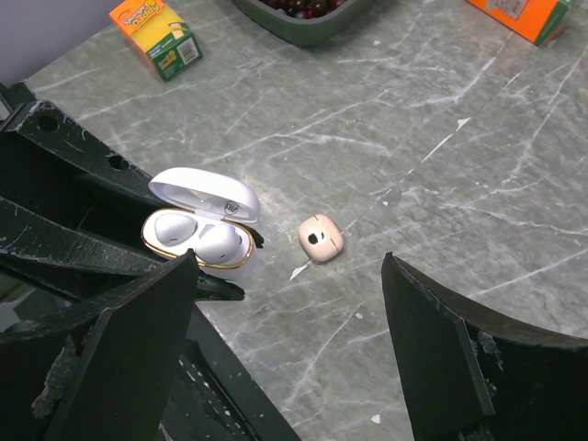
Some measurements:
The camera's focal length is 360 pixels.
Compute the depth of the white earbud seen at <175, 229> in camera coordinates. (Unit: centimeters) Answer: The depth is 16.7 cm.
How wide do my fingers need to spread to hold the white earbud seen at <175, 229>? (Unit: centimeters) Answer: Roughly 1.8 cm.
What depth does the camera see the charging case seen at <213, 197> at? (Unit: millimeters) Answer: Roughly 161 mm from the viewpoint.
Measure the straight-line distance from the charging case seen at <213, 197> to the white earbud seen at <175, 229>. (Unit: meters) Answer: Roughly 0.024 m in a straight line.
